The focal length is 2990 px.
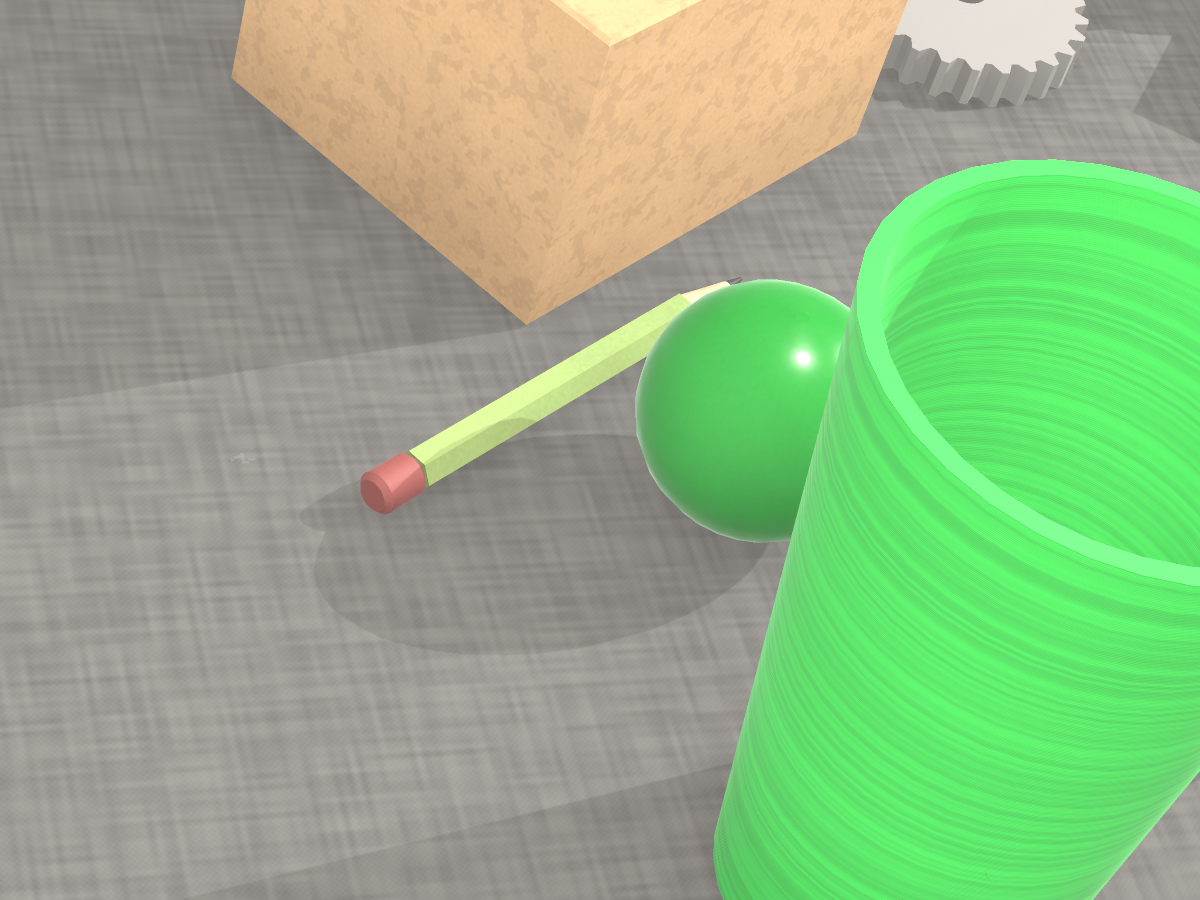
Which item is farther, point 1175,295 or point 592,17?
point 592,17

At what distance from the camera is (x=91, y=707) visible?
1.446 feet

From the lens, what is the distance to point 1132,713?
14.59 inches

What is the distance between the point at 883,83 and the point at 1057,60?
37 millimetres

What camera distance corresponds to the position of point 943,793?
389mm

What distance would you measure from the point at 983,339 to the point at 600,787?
9.3 cm

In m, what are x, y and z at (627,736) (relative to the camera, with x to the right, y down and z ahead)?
(0.004, 0.044, 0.461)

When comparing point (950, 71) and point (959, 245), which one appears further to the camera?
point (950, 71)

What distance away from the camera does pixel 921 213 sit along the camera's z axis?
0.385 m

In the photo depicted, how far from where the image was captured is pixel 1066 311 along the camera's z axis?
16.25 inches

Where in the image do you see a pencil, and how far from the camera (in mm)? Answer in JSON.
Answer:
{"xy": [520, 407], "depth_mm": 495}

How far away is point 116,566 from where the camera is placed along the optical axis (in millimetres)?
460

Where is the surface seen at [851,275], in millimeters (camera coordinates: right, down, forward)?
(46, -32, 549)

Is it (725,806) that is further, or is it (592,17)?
(592,17)

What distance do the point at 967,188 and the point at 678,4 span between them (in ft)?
0.354

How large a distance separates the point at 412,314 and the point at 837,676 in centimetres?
14.9

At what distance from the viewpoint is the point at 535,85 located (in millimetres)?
490

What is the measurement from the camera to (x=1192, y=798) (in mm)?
479
